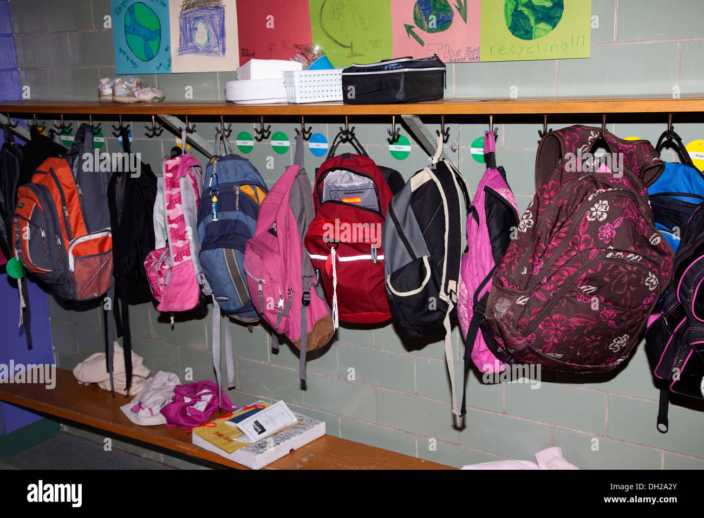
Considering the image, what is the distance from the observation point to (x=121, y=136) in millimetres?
2855

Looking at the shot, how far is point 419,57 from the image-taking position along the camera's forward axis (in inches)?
82.4

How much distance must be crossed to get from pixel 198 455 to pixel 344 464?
565mm

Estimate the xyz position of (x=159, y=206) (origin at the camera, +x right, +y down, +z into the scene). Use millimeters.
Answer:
(-746, -202, 2482)

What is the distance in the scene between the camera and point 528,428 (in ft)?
7.11

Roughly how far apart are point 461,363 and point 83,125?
1.86 metres

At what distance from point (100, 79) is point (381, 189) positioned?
152 centimetres

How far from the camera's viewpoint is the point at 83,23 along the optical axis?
9.43 ft

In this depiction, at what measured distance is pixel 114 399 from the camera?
290 centimetres

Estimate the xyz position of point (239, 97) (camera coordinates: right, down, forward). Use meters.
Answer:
(-0.38, -0.55, 2.18)

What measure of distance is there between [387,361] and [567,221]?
970 millimetres

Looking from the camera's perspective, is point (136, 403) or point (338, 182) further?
point (136, 403)

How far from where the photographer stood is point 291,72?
6.80 feet

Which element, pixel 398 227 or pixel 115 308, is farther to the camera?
pixel 115 308

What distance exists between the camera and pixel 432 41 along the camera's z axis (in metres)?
2.06

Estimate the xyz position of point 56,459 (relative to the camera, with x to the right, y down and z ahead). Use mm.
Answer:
(-1508, 1020, 3266)

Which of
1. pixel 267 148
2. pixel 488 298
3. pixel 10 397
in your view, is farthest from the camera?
pixel 10 397

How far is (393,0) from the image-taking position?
2.09 m

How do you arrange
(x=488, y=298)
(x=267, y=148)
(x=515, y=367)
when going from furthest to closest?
(x=267, y=148) > (x=515, y=367) > (x=488, y=298)

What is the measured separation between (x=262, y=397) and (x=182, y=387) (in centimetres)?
36

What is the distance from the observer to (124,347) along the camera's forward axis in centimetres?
279

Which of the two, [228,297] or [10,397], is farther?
[10,397]

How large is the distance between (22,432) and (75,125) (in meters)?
1.62
